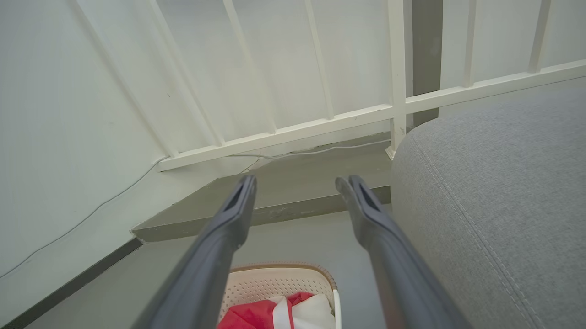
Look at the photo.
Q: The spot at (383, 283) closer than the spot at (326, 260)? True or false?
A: true
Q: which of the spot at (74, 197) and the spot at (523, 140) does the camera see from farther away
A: the spot at (74, 197)
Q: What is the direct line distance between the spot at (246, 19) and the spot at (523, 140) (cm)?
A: about 84.2 cm
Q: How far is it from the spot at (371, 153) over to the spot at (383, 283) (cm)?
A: about 78.8 cm
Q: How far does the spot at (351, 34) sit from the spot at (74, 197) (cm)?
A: about 108.5 cm
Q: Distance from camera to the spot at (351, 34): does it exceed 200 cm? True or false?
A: false
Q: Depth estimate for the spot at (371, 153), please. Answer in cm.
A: about 80.9 cm
